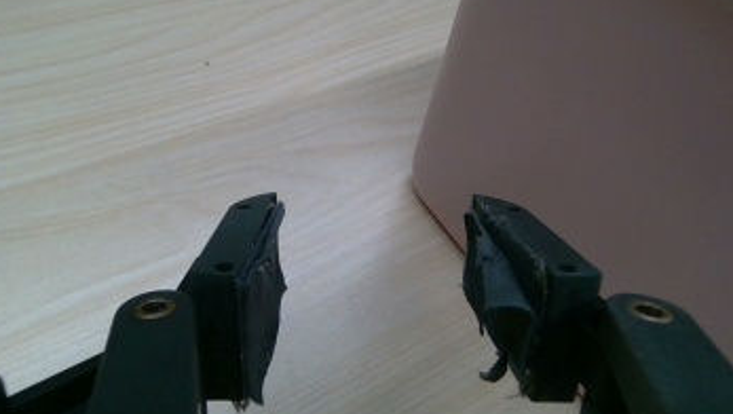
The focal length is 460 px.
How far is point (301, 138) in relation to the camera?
219 mm

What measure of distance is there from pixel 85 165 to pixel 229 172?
2.44 inches

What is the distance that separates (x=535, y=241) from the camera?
8.5 cm

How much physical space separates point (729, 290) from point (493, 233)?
5.8cm

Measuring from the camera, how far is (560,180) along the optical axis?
5.24 inches

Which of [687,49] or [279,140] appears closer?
[687,49]

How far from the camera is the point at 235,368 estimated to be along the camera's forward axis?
0.075 m

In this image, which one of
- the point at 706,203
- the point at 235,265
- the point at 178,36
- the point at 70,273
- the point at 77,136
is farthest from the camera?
the point at 178,36

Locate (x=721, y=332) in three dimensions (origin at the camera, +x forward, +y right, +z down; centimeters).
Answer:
(11.4, 8.4, 3.0)

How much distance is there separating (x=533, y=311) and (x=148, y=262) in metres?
0.143

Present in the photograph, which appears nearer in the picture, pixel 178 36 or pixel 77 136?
pixel 77 136

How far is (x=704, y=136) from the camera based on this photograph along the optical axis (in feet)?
0.317

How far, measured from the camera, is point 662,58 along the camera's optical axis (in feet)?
0.314

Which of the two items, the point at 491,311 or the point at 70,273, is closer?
the point at 491,311

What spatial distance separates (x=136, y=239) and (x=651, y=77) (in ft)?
0.564

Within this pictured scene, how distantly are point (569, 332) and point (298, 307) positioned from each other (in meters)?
0.108

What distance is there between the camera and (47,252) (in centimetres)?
16.5

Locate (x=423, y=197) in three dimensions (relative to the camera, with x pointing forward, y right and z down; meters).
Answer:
(0.197, 0.024, -0.004)

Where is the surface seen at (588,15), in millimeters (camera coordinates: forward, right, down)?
(106, 49, -43)

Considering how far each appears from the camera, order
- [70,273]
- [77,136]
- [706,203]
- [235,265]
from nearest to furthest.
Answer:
[235,265] < [706,203] < [70,273] < [77,136]

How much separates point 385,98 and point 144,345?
8.06 inches

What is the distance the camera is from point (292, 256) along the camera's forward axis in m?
0.180

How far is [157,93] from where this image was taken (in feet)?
0.731
